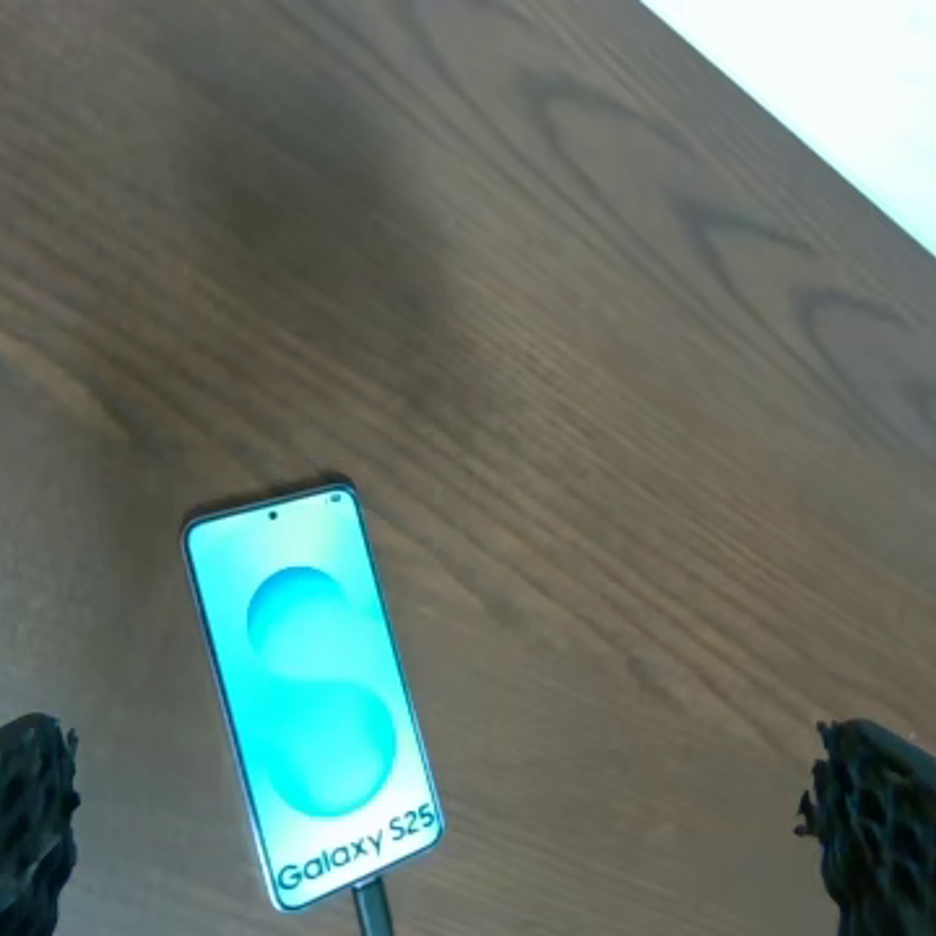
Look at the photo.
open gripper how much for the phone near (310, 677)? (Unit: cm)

7 cm

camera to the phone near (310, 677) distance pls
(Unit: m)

0.32 m

